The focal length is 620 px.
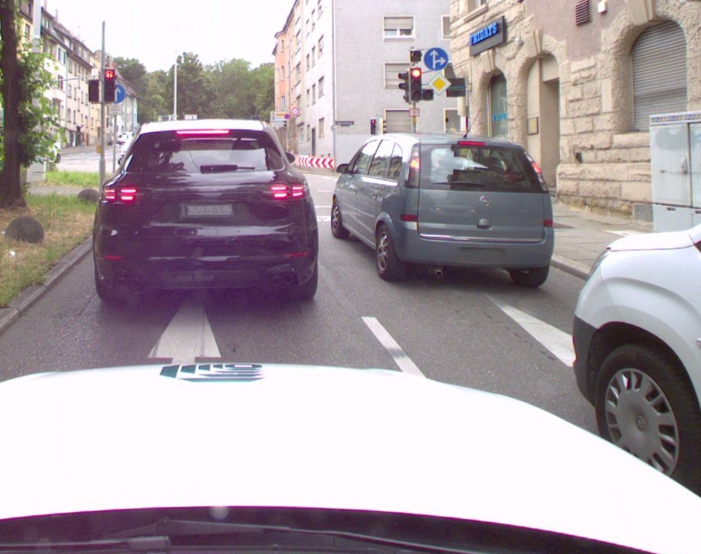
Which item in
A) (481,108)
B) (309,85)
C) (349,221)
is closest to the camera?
(349,221)

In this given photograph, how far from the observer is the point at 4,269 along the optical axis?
594cm

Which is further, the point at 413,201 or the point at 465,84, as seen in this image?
the point at 465,84

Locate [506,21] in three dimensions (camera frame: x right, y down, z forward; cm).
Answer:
(361, -587, 1489)

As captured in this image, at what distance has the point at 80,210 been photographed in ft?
33.8

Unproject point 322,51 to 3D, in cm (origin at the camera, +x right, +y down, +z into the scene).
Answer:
(-177, -1505, 4149)

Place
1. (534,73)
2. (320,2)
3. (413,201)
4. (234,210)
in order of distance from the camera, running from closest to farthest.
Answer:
(234,210) → (413,201) → (534,73) → (320,2)

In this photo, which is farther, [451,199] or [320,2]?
[320,2]

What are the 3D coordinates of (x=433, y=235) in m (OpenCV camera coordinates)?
(0.78, -0.43, 6.63)

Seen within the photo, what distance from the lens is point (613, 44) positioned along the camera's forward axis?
11.4 meters

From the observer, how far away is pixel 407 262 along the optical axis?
717cm

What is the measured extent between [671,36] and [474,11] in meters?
6.83

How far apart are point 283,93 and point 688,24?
55.7 m

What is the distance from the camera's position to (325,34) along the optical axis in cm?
3828

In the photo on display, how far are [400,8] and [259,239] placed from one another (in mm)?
34074

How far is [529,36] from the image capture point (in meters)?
13.8

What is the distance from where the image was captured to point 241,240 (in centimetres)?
493

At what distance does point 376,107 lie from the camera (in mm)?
36104

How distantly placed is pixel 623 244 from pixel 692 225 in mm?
429

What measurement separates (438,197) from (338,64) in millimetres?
30914

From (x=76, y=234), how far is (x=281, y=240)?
452 cm

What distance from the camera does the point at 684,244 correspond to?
299cm

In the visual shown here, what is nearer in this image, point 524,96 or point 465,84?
point 524,96
